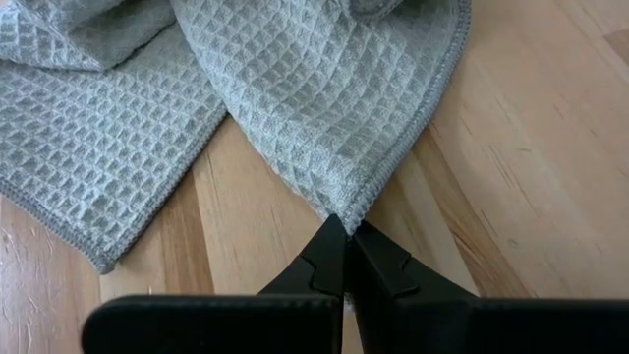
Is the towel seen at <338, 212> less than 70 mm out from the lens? No.
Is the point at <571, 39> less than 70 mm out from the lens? No.
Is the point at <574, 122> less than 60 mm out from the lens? No.
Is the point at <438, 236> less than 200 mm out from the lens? Yes.
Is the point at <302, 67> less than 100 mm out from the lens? No.
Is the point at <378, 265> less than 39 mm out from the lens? No.
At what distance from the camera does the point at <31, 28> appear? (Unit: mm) 151 mm.
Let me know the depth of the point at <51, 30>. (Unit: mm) 148 mm.
